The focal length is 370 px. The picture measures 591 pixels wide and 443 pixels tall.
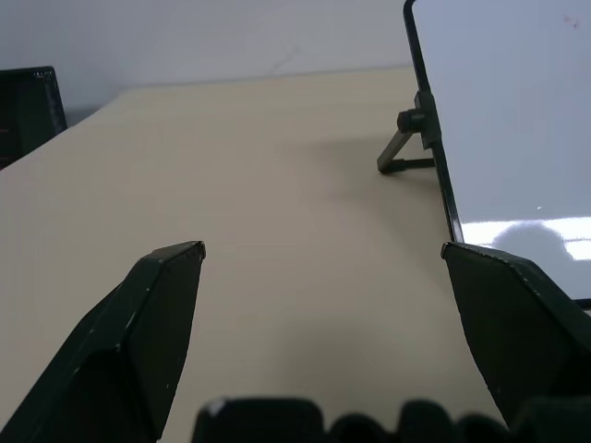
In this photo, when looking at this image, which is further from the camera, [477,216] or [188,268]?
[477,216]

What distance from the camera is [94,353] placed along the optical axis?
5.7 cm

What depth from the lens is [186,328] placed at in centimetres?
8.6

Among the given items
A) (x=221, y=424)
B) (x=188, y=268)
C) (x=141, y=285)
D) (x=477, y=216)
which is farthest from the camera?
(x=477, y=216)

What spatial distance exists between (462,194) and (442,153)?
2.4 cm

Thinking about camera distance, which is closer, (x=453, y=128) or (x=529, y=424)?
(x=529, y=424)

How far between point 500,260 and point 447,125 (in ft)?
0.453

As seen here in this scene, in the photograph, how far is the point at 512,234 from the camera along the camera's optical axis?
17.7 centimetres

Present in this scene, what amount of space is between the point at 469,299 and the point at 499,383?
0.066 ft

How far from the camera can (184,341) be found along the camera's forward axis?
84 mm

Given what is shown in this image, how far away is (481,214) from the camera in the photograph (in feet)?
0.596

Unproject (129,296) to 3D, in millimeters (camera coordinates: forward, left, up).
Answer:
(66, 30, -14)

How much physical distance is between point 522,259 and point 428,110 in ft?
0.463

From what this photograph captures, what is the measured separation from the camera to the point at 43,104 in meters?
0.646

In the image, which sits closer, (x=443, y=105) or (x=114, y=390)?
(x=114, y=390)

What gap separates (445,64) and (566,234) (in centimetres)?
11.0

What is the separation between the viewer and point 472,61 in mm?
204

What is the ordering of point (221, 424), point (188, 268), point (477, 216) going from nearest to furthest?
point (221, 424)
point (188, 268)
point (477, 216)

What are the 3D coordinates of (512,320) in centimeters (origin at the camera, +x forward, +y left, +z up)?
(7.3, -4.4, -2.0)

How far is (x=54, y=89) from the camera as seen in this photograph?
655 mm

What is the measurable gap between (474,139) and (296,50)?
1.780ft

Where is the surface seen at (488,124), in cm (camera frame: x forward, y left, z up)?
(19.4, -10.4, 5.2)

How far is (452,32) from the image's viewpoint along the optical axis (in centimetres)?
20.9
